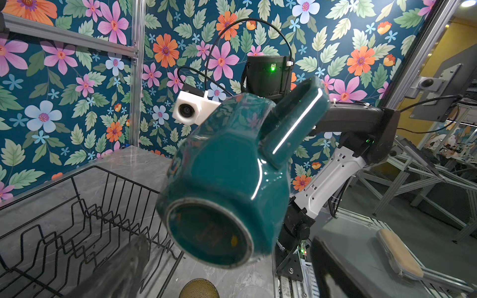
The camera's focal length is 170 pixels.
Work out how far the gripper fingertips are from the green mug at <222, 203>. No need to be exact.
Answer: 3 cm
